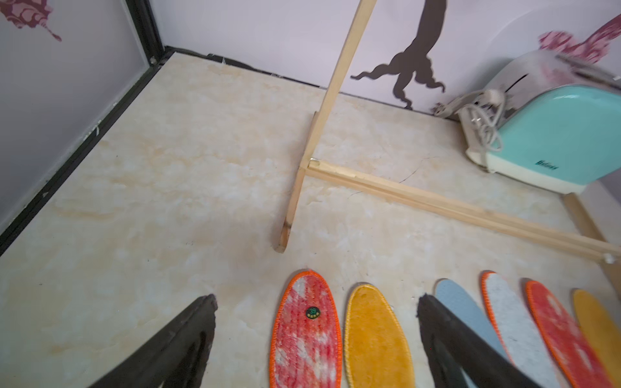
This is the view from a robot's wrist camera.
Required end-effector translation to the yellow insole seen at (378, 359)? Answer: 0.074 m to the right, 0.188 m down, 0.074 m forward
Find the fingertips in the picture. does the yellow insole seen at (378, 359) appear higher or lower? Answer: lower
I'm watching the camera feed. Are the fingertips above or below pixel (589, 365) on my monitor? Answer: above
